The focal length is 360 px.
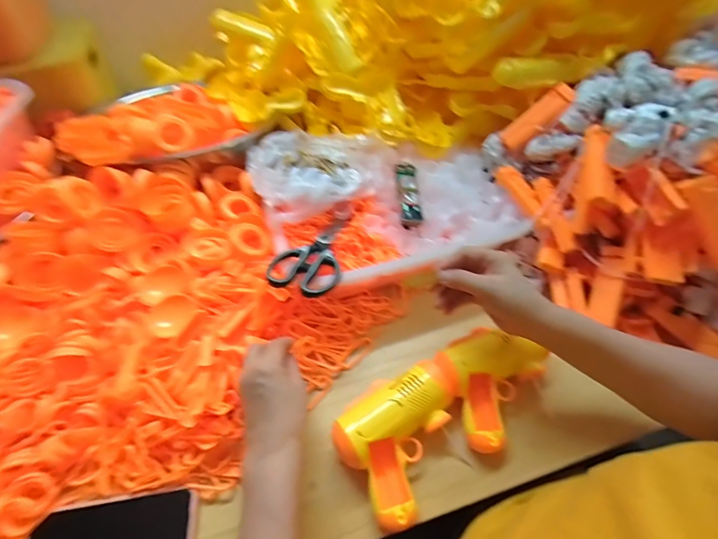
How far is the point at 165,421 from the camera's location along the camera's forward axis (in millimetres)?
397

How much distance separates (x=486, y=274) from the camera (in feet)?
1.279

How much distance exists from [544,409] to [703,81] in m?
0.481

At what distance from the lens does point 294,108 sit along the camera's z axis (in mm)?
624

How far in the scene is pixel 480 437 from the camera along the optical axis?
390 millimetres

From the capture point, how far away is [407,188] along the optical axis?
536mm

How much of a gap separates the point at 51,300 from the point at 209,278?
0.675ft

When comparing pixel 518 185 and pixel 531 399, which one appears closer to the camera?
pixel 531 399

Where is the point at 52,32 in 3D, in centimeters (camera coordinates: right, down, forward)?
(-56.1, -43.2, 66.6)

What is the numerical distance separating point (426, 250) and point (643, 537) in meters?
0.358

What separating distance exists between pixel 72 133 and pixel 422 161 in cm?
52.2

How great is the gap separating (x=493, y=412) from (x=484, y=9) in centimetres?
55.2

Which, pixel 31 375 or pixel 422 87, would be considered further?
pixel 422 87

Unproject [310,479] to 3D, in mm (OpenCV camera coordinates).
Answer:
(-53, 229, 396)

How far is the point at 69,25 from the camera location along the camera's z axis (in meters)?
0.692

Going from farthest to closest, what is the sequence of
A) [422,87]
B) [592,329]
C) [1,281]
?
1. [422,87]
2. [1,281]
3. [592,329]

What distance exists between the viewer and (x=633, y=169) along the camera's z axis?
1.452 ft

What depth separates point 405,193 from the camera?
1.743 ft

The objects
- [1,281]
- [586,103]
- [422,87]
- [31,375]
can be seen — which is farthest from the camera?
[422,87]

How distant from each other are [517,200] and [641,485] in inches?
14.59

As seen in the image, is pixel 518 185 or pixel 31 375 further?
pixel 518 185

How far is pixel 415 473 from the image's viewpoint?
39.4 centimetres

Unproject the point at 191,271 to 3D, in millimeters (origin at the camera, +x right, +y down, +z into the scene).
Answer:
(-216, 2, 471)
